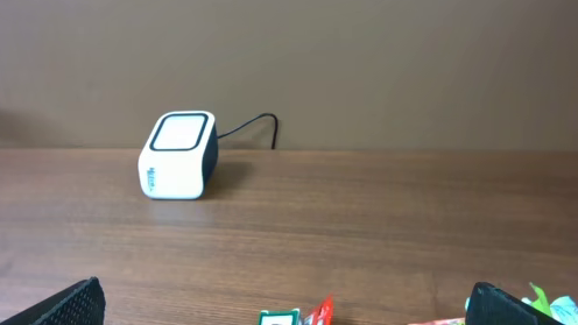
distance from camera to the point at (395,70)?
561mm.

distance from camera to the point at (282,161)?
604mm.

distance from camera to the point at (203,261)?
396mm.

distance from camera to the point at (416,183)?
519mm.

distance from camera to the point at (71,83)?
653mm.

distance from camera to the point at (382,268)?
372mm.

